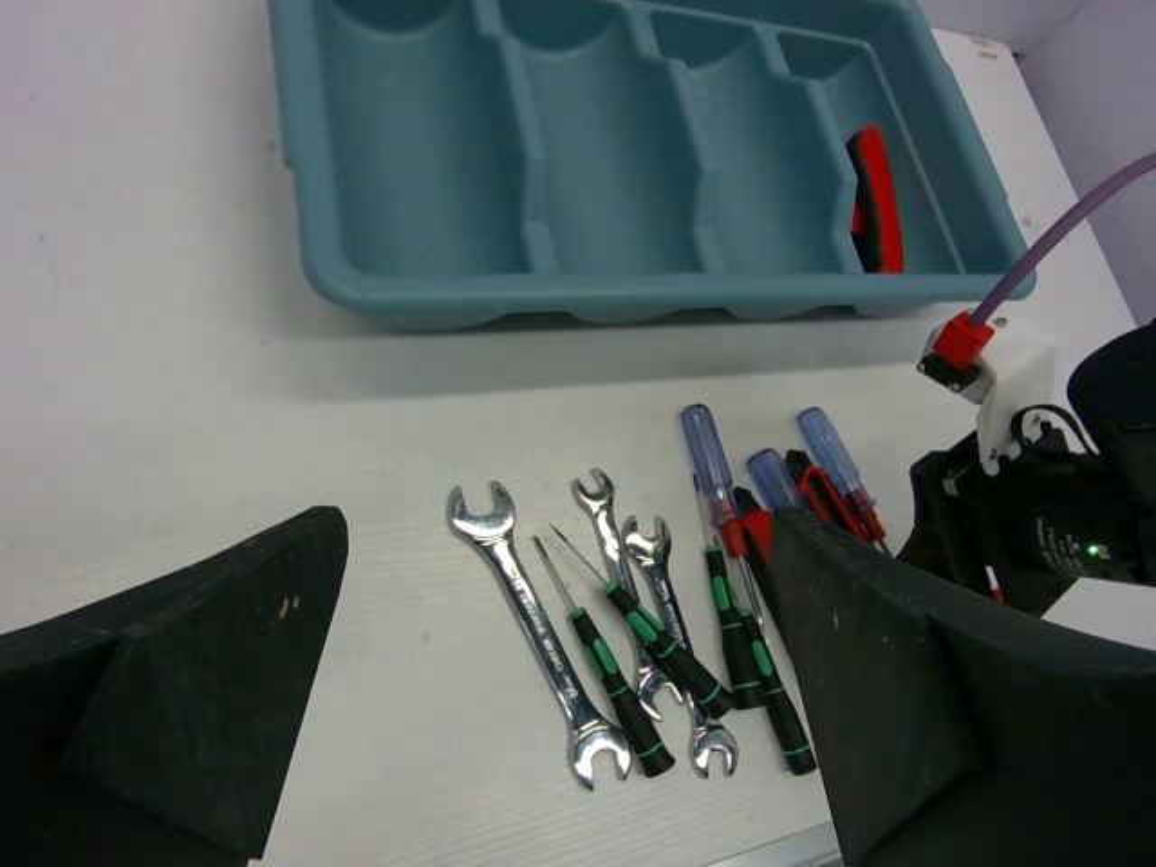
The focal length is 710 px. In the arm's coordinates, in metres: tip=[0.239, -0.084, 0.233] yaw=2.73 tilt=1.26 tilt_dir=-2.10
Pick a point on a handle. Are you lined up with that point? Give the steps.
Handle: pixel (736, 649)
Spot straight below the gripper: (412, 631)
Offset right in the picture ≈ 0.188 m
Offset up in the picture ≈ -0.006 m
Picture right, in the arm's axes = (cos(yaw), sin(yaw)) = (cos(2.73), sin(2.73)) = (-0.916, 0.400)
Picture up, in the arm's axes = (-sin(yaw), cos(yaw)) = (-0.400, -0.916)
Move = offset right × picture right + offset up × picture up = 0.188 × (-0.916, 0.400) + (-0.006) × (-0.400, -0.916) = (-0.170, 0.081) m
New position = tip + move = (0.239, -0.084) + (-0.170, 0.081) = (0.069, -0.003) m
Length of the move = √((-0.170)² + 0.081²) = 0.188 m
Lined up (within 0.02 m)? 0.188 ≥ 0.02, so no
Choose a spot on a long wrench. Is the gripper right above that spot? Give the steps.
Long wrench: pixel (488, 533)
Spot straight below the gripper: (412, 631)
Offset right in the picture ≈ 0.037 m
Offset up in the picture ≈ 0.054 m
Picture right, in the arm's axes = (cos(yaw), sin(yaw)) = (cos(2.73), sin(2.73)) = (-0.916, 0.400)
Picture up, in the arm's axes = (-sin(yaw), cos(yaw)) = (-0.400, -0.916)
Move = offset right × picture right + offset up × picture up = 0.037 × (-0.916, 0.400) + 0.054 × (-0.400, -0.916) = (-0.055, -0.035) m
New position = tip + move = (0.239, -0.084) + (-0.055, -0.035) = (0.184, -0.119) m
Length of the move = √((-0.055)² + (-0.035)²) = 0.065 m
Lined up (within 0.02 m)? 0.065 ≥ 0.02, so no
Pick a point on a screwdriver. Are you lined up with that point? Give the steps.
Screwdriver: pixel (636, 723)
Spot straight below the gripper: (412, 631)
Offset right in the picture ≈ 0.122 m
Offset up in the picture ≈ -0.046 m
Picture right, in the arm's axes = (cos(yaw), sin(yaw)) = (cos(2.73), sin(2.73)) = (-0.916, 0.400)
Picture up, in the arm's axes = (-sin(yaw), cos(yaw)) = (-0.400, -0.916)
Move = offset right × picture right + offset up × picture up = 0.122 × (-0.916, 0.400) + (-0.046) × (-0.400, -0.916) = (-0.093, 0.091) m
New position = tip + move = (0.239, -0.084) + (-0.093, 0.091) = (0.146, 0.007) m
Length of the move = √((-0.093)² + 0.091²) = 0.130 m
Lined up (within 0.02 m)? 0.130 ≥ 0.02, so no
